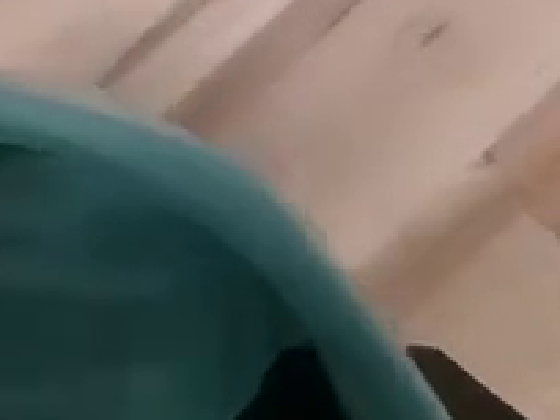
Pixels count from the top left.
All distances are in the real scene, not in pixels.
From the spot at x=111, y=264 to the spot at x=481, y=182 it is 6.6 cm.
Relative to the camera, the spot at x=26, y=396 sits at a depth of 14.3 cm.
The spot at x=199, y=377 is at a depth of 14.5 cm.
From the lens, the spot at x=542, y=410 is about 16.6 cm away.
